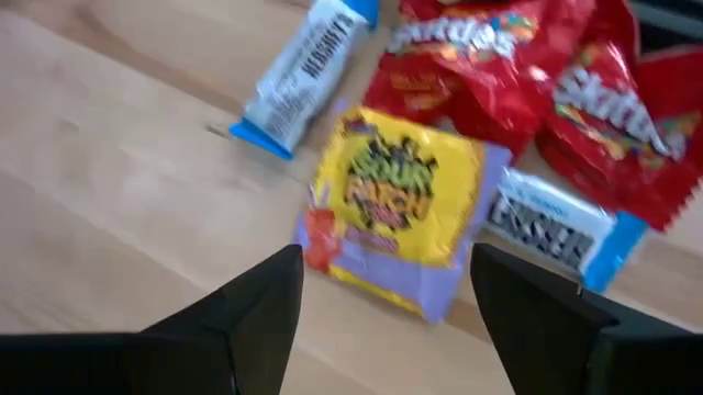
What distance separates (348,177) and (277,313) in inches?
3.65

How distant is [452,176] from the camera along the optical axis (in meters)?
0.151

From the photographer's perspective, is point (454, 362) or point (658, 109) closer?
point (658, 109)

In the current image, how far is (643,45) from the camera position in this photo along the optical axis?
13.7 centimetres

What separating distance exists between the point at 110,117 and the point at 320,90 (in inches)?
5.14

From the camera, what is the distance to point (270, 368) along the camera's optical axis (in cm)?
7.8

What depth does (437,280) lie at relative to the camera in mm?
157

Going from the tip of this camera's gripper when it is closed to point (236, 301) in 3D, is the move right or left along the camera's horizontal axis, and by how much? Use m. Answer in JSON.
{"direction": "left", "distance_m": 0.034}

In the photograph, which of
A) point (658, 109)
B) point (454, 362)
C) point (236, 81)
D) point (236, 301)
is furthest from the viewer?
point (236, 81)

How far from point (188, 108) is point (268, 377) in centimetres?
16.4

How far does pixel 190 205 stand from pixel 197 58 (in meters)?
0.081

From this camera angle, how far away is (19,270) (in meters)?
0.207

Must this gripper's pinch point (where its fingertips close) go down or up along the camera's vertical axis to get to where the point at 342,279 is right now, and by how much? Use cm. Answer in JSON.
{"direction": "down", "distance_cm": 1.9}

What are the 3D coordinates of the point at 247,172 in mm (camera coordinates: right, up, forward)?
(-57, 13, 184)

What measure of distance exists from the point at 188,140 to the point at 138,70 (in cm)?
5.5

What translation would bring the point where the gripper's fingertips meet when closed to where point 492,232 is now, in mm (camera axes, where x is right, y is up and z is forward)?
(48, 4, 46)

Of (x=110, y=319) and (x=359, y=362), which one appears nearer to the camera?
(x=359, y=362)

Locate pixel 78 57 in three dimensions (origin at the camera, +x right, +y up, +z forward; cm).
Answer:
(-16.8, 8.4, 21.1)

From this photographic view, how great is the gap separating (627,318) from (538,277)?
0.020 meters

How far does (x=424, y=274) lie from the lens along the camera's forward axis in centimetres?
15.8

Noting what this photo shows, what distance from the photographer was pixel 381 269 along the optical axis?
16.2 centimetres

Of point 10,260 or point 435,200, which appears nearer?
point 435,200

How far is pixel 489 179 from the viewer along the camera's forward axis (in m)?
0.149

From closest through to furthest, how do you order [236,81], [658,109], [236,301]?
[236,301], [658,109], [236,81]

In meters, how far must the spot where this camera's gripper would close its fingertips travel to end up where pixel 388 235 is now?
0.051

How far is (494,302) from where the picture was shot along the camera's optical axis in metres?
0.091

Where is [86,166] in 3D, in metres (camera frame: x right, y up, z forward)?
(-0.157, 0.018, 0.204)
